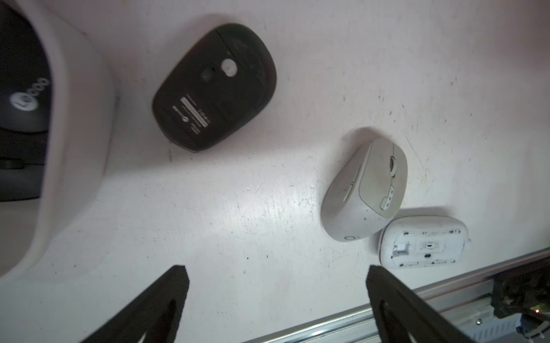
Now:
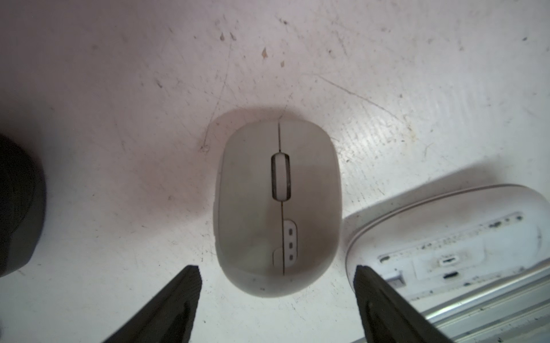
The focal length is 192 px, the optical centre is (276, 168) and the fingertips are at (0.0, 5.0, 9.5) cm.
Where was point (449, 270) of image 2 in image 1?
[428, 252]
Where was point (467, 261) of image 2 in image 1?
[436, 248]
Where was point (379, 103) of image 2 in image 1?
[419, 158]
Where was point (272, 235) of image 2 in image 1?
[385, 189]
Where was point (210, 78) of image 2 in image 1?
[365, 109]
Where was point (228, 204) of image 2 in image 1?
[370, 167]
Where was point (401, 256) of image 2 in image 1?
[413, 235]
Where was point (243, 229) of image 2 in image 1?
[373, 182]
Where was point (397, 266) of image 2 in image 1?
[409, 240]
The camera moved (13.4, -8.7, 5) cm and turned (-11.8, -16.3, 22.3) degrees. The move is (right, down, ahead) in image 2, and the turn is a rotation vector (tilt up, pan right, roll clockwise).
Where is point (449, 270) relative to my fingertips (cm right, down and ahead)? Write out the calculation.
In image 1: (428, 252)
Lens distortion: small
Corrected for the turn = (428, 252) rotated by (11.8, 16.3, -22.3) degrees = (558, 136)
Disparity in y = 136 - 270 = -134 px
Pixels from centre = 136 - 168 = -32 px
Depth = (focal length * move down - pixels from centre * move ahead) / disparity = (192 * (-8.7) - (-32) * 5) / (-134) = (-1670.4 - (-160)) / (-134) = -1510.4 / (-134) = 11.3 cm
Right of the camera ~ 10.2 cm
Down from the camera ~ 5.6 cm
From the fingertips = (right, down, depth) - fingertips = (10.2, 5.6, 11.3) - (0.0, 5.0, 9.5) = (10.2, 0.6, 1.8) cm
Is that point where the fingertips would close? no
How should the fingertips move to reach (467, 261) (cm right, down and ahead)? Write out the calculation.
In image 1: (436, 248)
Lens distortion: small
Corrected for the turn = (436, 248) rotated by (11.8, 16.3, -22.3) degrees = (571, 127)
Disparity in y = 127 - 261 = -134 px
Pixels from centre = 127 - 168 = -41 px
Depth = (focal length * move down - pixels from centre * move ahead) / disparity = (192 * (-8.7) - (-41) * 5) / (-134) = (-1670.4 - (-205)) / (-134) = -1465.4 / (-134) = 10.9 cm
Right of the camera ~ 10.9 cm
Down from the camera ~ 4.9 cm
From the fingertips = (right, down, depth) - fingertips = (10.9, 4.9, 10.9) - (0.0, 5.0, 9.5) = (10.9, -0.1, 1.4) cm
Is that point where the fingertips would close? no
